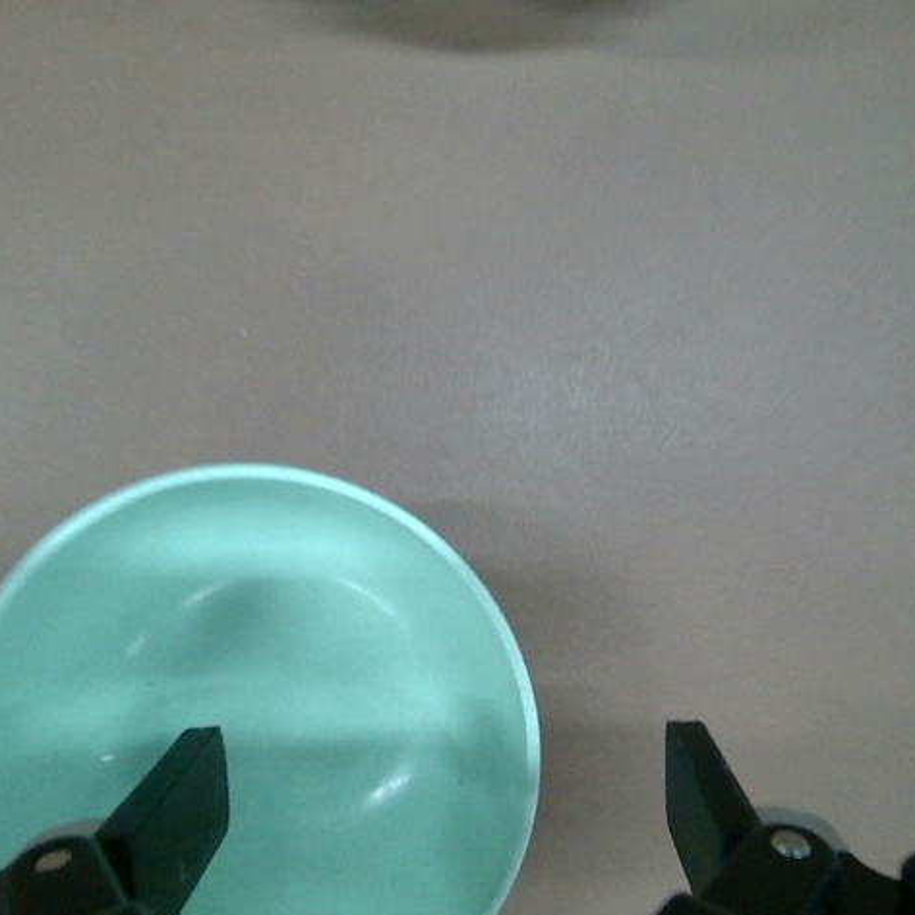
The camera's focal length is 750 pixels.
Give the up/down error between the gripper's forward axis and the green bowl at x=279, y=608, measured in the wrist camera view.
Answer:
up by 0.8 inches
From the fingertips, how far forward (along the gripper axis) is the green bowl?
[1] 1.3 inches
[2] 2.3 inches
Answer:
1
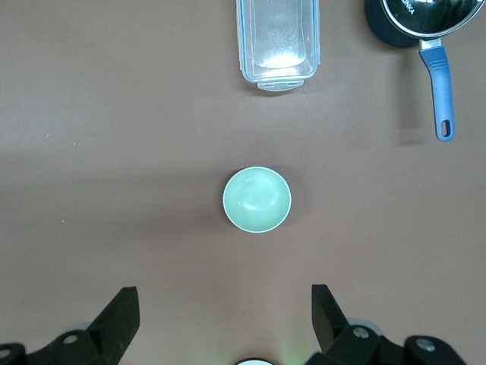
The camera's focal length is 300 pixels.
From the fingertips, how far forward (along the gripper axis) is the green bowl at x=257, y=198?
[1] 17.5 inches
[2] 11.4 inches
Answer:
1
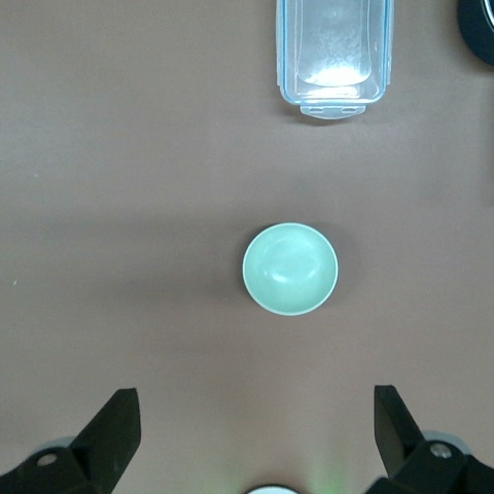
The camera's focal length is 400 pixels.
From the fingertips, how far forward (along the gripper axis) is the green bowl at x=291, y=262?
[1] 8.0 inches
[2] 16.7 inches
[3] 3.8 inches
[4] 1.8 inches
Answer:
2
